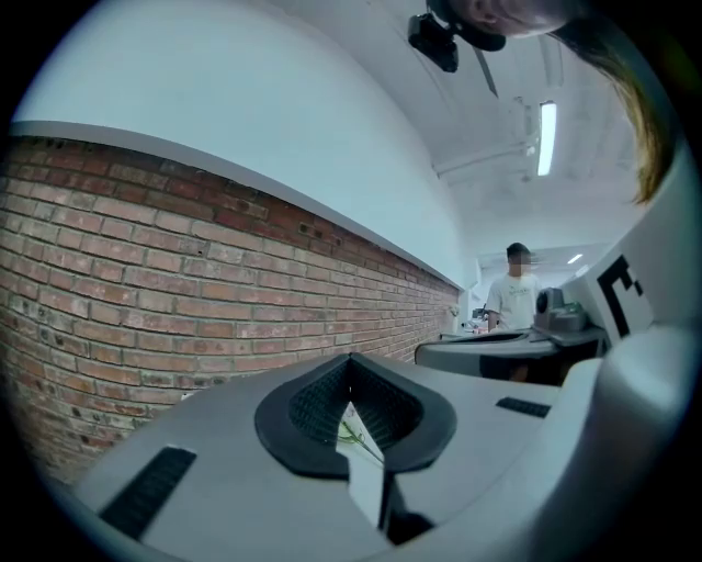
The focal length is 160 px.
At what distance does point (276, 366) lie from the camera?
1.761ft

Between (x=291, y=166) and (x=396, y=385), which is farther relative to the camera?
(x=291, y=166)

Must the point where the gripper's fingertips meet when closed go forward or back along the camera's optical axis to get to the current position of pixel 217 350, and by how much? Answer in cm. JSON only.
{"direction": "forward", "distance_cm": 29.8}

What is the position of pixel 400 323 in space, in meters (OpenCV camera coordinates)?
(0.375, 0.336, 1.172)

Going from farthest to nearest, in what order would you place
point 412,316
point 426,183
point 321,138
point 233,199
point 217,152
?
point 426,183
point 412,316
point 321,138
point 233,199
point 217,152

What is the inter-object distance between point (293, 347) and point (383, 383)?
0.605 metres

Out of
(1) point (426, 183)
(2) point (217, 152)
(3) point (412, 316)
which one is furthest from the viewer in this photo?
(1) point (426, 183)

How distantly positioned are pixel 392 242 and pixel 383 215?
148mm

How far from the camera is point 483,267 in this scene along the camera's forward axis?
498.8 centimetres

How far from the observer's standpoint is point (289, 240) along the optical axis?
23.78 inches

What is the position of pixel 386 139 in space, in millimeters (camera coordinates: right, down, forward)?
(258, -976, 958)

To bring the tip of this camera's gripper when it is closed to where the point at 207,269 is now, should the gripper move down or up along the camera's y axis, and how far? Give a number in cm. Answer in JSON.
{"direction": "up", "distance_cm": 7.9}

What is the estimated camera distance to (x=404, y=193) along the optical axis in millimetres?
1046

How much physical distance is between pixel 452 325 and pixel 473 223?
2623mm

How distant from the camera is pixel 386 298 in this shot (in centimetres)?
104.6

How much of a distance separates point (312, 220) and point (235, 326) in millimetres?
504

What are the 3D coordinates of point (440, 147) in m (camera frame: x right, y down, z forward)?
(1.304, -1.886, 1.852)

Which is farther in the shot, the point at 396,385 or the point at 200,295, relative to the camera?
the point at 200,295

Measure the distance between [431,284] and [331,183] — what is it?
1.532 meters

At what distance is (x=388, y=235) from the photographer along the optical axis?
847 millimetres

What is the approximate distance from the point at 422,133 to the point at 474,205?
2342 millimetres

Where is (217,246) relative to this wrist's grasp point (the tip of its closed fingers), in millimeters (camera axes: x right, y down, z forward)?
(-416, -151, 318)

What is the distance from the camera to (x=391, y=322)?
3.531 feet

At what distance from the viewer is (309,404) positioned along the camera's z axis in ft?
0.226

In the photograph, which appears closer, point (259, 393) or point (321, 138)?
point (259, 393)

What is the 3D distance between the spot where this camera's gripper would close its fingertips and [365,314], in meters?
0.803

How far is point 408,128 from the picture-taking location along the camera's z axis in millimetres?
1383
